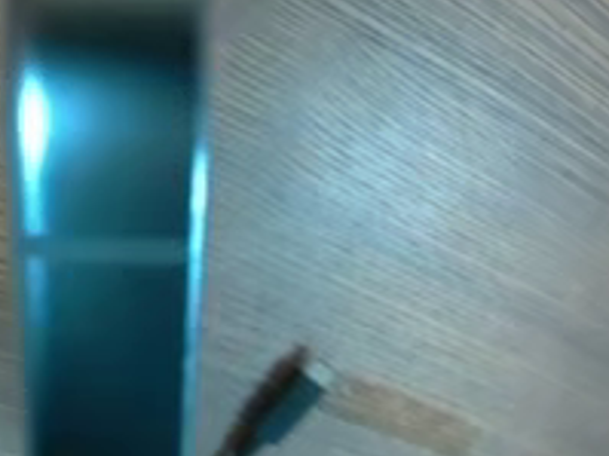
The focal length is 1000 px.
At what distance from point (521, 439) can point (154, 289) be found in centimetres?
36.2

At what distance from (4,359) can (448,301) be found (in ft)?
0.49

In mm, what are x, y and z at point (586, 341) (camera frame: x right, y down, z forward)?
(99, 41, 384)

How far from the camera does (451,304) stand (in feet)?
1.11

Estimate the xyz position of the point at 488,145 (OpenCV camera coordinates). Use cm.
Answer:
(5.4, -2.5, 31.3)

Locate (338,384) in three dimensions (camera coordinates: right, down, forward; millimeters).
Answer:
(9, 50, 328)

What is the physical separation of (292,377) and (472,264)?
7.0 cm

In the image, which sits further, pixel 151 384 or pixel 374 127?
pixel 374 127

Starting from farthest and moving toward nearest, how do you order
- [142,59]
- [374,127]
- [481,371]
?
[481,371], [374,127], [142,59]

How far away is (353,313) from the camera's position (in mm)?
316

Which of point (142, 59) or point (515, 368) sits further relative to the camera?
point (515, 368)

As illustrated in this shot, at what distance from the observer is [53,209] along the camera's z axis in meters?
0.05

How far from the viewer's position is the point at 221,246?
0.910 feet

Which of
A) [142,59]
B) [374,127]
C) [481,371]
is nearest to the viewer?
[142,59]

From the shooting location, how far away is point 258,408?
1.030ft

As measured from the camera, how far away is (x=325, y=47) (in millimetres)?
266

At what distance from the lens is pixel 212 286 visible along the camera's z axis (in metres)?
0.28

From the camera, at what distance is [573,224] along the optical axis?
13.82 inches

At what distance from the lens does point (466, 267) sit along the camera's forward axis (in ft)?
1.09

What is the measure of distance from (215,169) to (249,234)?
0.081ft

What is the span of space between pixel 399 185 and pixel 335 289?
3.7 centimetres

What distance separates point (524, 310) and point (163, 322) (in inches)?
12.56

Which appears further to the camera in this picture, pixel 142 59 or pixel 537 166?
pixel 537 166
